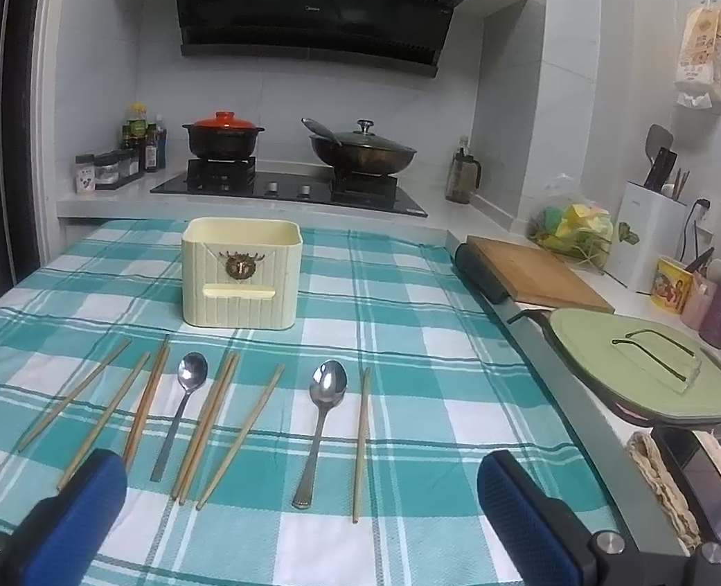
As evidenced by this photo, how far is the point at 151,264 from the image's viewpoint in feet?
2.379

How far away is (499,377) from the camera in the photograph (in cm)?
55.4

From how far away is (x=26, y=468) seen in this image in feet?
0.884

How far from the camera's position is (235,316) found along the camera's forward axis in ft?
1.835

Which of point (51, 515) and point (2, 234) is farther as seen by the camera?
point (2, 234)

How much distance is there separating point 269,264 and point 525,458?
38.7 cm

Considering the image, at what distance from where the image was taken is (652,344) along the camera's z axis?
552 millimetres

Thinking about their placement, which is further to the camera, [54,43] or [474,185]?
[474,185]

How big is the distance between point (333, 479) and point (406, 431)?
4.16 inches

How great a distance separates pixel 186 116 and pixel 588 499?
1579mm

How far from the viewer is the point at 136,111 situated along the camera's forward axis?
122.9cm

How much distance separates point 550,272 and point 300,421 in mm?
595

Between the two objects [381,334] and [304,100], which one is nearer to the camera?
[381,334]

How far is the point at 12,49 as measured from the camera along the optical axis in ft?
2.131

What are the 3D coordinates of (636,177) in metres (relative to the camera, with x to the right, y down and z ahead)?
(0.735, -0.311, 0.923)

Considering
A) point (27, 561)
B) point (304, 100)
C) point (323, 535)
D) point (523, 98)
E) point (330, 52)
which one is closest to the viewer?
point (27, 561)

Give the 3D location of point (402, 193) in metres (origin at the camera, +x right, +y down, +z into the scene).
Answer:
(0.139, -0.322, 1.358)

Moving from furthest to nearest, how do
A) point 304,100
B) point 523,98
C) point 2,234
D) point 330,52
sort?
1. point 304,100
2. point 330,52
3. point 523,98
4. point 2,234

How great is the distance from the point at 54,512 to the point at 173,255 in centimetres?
77.5

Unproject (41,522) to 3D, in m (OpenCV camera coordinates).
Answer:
(-0.066, 0.048, 0.061)

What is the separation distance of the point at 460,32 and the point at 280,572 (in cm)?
164.6

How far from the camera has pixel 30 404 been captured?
13.51 inches

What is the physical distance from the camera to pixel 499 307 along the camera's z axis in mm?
707
